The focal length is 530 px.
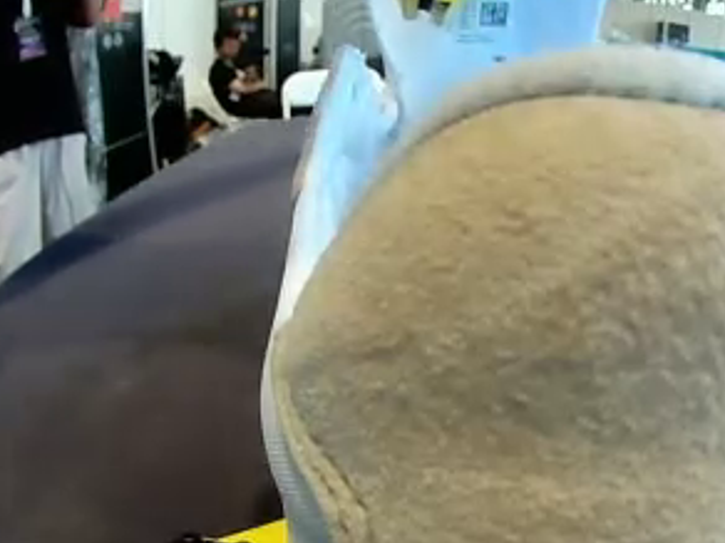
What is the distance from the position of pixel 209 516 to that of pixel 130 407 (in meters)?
0.07

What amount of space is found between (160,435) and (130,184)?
2.92 meters

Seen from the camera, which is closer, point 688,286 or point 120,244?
point 688,286

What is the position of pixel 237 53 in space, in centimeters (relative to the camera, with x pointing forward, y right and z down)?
(462.3, -131.3, -204.2)

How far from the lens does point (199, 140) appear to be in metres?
3.85

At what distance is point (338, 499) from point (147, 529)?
0.13 metres

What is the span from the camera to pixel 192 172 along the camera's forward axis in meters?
0.58

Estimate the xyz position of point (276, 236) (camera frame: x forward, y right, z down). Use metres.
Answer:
(0.354, -0.059, -0.024)

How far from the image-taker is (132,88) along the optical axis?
2.76 metres

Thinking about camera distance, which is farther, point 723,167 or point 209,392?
point 209,392

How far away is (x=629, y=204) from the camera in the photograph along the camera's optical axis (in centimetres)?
4.1

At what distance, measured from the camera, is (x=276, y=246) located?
337 millimetres

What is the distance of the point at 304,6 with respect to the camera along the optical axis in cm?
483.7

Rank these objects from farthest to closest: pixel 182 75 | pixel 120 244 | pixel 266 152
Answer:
pixel 182 75
pixel 266 152
pixel 120 244

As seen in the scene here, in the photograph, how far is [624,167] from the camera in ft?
0.13

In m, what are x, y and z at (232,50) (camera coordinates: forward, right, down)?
(4.613, -1.365, -2.067)

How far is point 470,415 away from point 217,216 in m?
0.39

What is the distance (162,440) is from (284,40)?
5.01 m

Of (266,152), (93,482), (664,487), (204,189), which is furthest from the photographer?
(266,152)

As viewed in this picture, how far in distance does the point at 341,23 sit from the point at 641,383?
3236 millimetres

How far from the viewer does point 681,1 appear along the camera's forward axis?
4919 millimetres

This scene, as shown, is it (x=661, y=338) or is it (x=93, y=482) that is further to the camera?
(x=93, y=482)

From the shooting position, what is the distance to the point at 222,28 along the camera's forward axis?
4.52m
